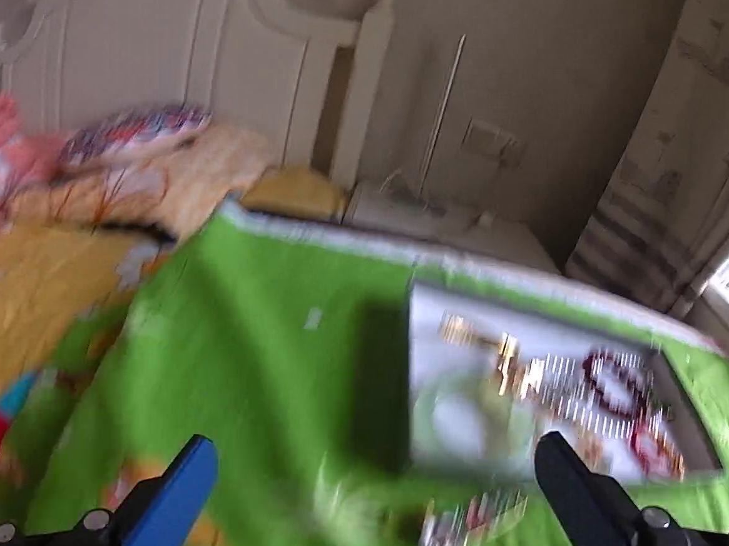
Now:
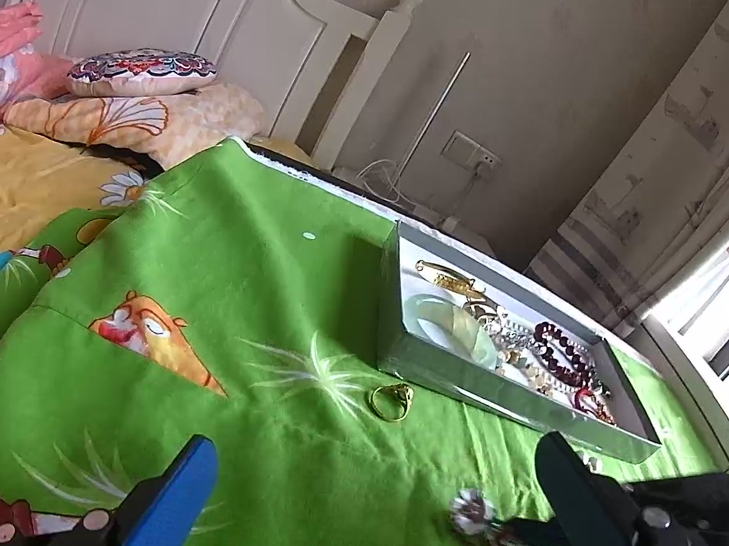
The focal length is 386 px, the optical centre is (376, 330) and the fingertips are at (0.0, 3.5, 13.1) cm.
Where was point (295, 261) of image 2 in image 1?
[299, 359]
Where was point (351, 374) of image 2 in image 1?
[367, 496]
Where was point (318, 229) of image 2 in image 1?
[324, 307]
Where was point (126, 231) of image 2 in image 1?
[114, 378]
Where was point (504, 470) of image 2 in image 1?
out of view
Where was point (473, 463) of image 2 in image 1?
out of view
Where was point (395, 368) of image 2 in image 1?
[417, 473]
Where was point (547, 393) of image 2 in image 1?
[599, 452]
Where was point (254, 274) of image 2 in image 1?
[253, 394]
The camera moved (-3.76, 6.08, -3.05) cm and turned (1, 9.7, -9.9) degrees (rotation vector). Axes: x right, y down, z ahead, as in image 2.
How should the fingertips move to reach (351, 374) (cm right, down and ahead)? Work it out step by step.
Same point in image 1: (367, 496)
Lens distortion: too large to triangulate
Estimated depth: about 21.2 cm
Right of the camera = (x - centre x) * depth / focal length = (351 - 376) * 21.2 / 386 = -1.4 cm
Down from the camera = (y - centre y) * depth / focal length = (374 - 330) * 21.2 / 386 = 2.4 cm
From the fingertips = (right, down, depth) - fingertips = (-1.4, 2.4, 21.2) - (0.0, 3.5, 13.1) = (-1.4, -1.1, 8.1) cm
Between the fingers? no
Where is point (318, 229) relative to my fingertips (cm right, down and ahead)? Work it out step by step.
Same point in image 1: (324, 307)
Lens distortion: small
Without the rotation = (324, 307) rotated by (-1, -9.7, 9.9) degrees = (260, 298)
Disparity in y = 298 - 229 = 69 px
Pixels from centre = 298 - 330 = -32 px
Depth = (focal length * move down - pixels from centre * move ahead) / disparity = (386 * 6.08 - (-32) * (-3.05)) / 69 = (2346.88 - 97.6) / 69 = 2249.28 / 69 = 32.6 cm
Right of the camera: about -5.0 cm
Down from the camera: about -8.8 cm
From the fingertips = (right, down, depth) - fingertips = (-5.0, -8.8, 32.6) - (0.0, 3.5, 13.1) = (-5.0, -12.3, 19.5) cm
Between the fingers? no
